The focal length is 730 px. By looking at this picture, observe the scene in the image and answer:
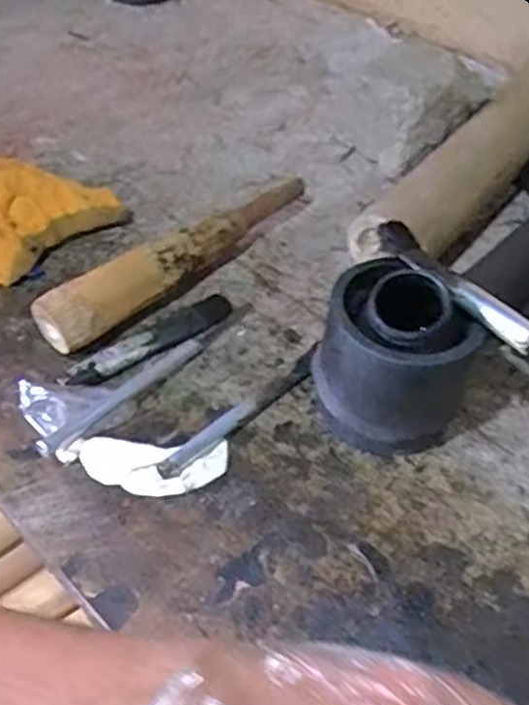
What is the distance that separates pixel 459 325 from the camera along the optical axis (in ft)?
1.594

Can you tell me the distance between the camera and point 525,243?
24.02 inches

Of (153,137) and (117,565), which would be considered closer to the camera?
(117,565)

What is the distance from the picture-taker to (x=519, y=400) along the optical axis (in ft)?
1.862

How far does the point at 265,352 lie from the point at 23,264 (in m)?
0.234

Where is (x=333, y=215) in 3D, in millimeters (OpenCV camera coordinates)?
(67, -134, 716)

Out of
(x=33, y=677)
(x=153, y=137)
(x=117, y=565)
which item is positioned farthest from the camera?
(x=153, y=137)

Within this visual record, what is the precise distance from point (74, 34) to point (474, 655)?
85.5 cm

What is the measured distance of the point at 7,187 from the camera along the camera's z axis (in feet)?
2.155

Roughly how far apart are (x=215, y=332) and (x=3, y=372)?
6.78 inches

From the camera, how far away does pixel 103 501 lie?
499 millimetres

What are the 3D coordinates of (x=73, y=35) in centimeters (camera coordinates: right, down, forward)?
(-24.8, -41.0, 93.5)

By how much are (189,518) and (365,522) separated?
11.9 cm

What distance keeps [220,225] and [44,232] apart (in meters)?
0.165

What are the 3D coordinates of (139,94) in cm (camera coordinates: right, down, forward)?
(-14.6, -30.2, 84.7)

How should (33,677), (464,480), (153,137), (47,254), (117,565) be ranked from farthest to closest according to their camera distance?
(153,137) → (47,254) → (464,480) → (117,565) → (33,677)

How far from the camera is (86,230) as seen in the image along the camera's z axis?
0.678m

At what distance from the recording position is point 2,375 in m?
0.570

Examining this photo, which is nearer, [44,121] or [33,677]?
[33,677]

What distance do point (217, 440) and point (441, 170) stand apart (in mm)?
314

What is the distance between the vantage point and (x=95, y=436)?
522 millimetres

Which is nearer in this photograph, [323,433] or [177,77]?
[323,433]

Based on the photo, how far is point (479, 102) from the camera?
737mm
